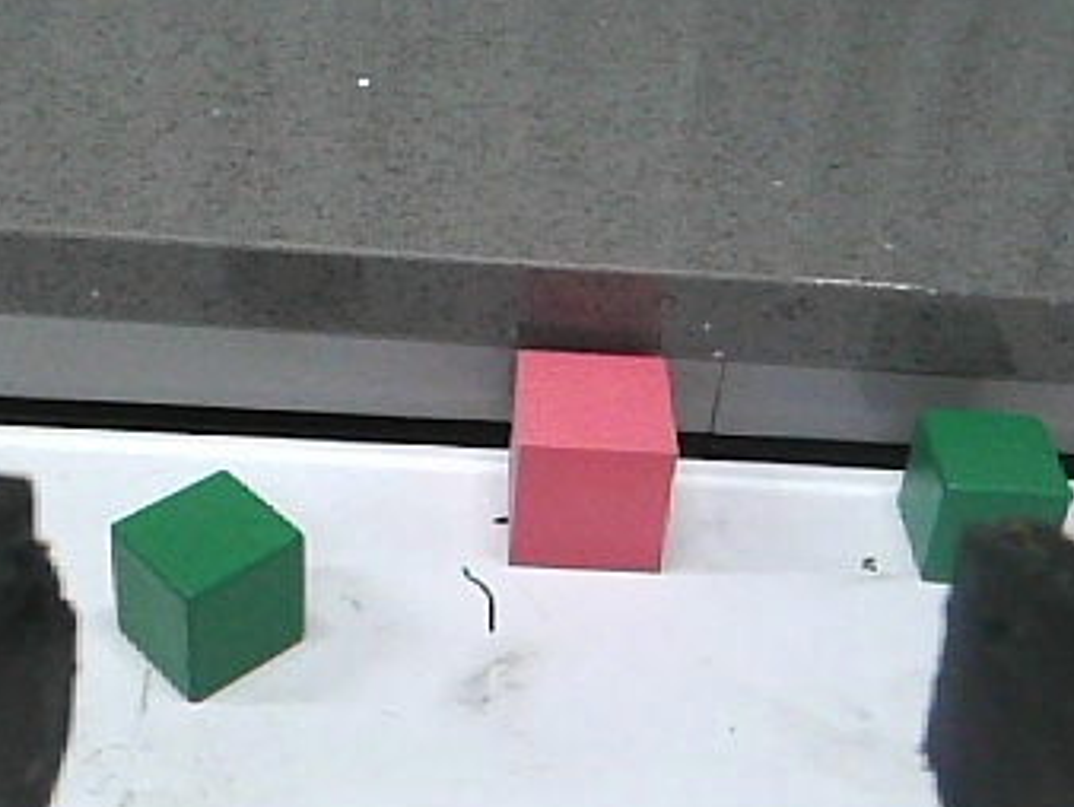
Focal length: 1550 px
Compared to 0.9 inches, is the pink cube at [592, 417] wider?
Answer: Yes.
